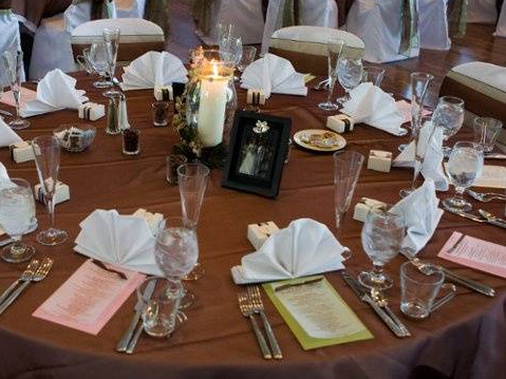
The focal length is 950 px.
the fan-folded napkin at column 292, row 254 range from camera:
1.7 m
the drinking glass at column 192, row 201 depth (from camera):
1.8 m
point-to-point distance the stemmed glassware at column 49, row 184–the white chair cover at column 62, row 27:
2.7 m
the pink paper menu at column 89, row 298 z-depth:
1.7 m
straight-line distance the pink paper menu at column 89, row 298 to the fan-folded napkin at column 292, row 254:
0.4 m
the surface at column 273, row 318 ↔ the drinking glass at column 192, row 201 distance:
0.3 m
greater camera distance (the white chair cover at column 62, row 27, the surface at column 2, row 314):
the white chair cover at column 62, row 27
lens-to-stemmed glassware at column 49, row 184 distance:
1.8 m
